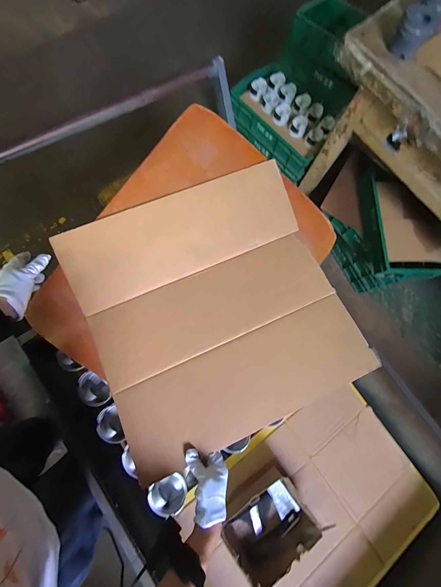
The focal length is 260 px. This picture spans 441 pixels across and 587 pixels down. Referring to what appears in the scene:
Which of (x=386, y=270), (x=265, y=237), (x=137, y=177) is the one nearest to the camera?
(x=137, y=177)

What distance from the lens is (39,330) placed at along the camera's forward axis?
0.61 metres

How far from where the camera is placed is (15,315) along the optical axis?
18.41 inches

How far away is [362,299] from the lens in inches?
56.42

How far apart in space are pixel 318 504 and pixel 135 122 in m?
1.95

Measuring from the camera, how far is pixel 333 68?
1.17 m

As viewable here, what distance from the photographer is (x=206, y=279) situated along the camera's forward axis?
2.124ft

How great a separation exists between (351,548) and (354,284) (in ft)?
3.59

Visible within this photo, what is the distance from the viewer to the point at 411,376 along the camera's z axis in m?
1.47

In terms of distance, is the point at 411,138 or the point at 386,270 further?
the point at 386,270

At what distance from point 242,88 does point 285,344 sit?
1.20 metres

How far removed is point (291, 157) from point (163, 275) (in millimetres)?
911

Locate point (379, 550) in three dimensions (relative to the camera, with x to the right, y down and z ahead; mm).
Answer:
(437, 709, 720)

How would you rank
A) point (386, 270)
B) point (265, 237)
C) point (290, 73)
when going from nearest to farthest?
point (265, 237) < point (386, 270) < point (290, 73)

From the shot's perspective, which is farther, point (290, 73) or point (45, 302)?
point (290, 73)

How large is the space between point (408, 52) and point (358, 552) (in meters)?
1.39

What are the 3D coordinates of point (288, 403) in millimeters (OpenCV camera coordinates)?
(148, 239, 567)

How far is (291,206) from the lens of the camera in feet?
2.26

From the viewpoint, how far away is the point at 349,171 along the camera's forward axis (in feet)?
4.17

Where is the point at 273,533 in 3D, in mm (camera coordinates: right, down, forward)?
(139, 632, 687)

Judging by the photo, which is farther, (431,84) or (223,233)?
(431,84)

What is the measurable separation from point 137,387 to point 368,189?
1.30 meters

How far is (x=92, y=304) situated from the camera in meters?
0.61
